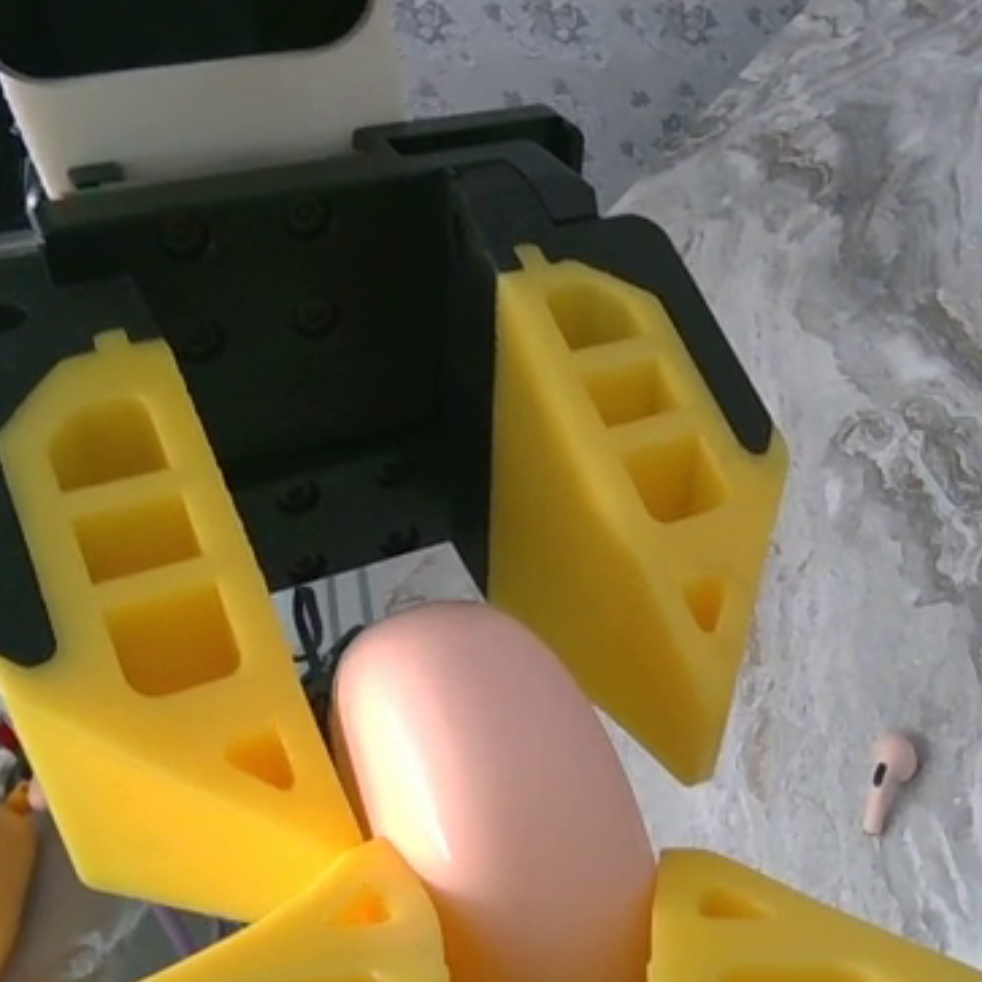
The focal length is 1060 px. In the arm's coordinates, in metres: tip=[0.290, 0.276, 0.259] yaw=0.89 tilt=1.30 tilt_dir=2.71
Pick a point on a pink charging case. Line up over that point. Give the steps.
Pink charging case: at (493, 904)
Going straight down, the gripper lands at: (548, 912)
Offset right in the picture ≈ 0.006 m (measured parallel to the ground, though from here the point appears left of the landing spot)
Offset up in the picture ≈ -0.004 m
Picture right, in the arm's axes = (cos(yaw), sin(yaw)) = (cos(0.89), sin(0.89)) = (0.629, 0.777)
Picture up, in the arm's axes = (-sin(yaw), cos(yaw)) = (-0.777, 0.629)
Move = offset right * picture right + offset up * picture up = 0.006 * (0.629, 0.777) + (-0.004) * (-0.777, 0.629) = (0.007, 0.002) m
Goal = tip + move = (0.290, 0.276) + (0.007, 0.002) = (0.297, 0.278) m
Distance to move = sqrt(0.007^2 + 0.002^2) = 0.007 m
Lined up before the move (within 0.02 m)? 0.007 < 0.02, so yes
